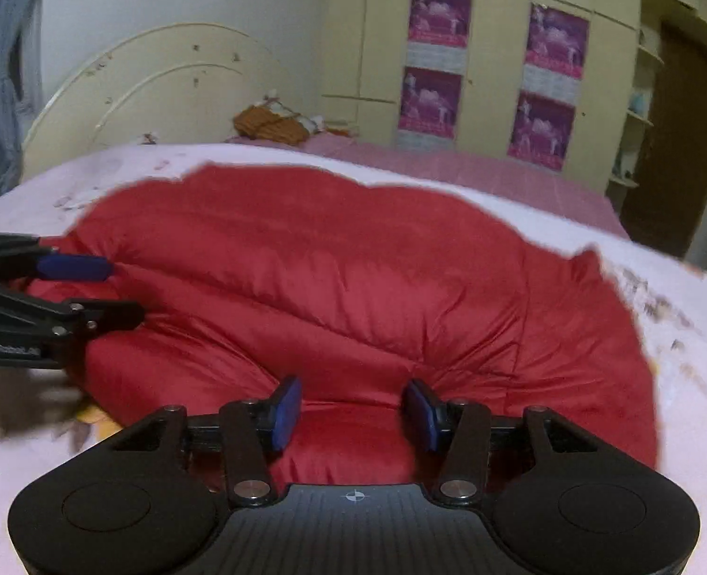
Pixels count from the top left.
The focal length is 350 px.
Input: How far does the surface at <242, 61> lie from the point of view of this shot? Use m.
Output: 1.36
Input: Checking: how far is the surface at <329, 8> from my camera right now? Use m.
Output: 1.76
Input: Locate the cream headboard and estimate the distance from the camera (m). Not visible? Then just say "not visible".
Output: <157, 100>, 1.03 metres
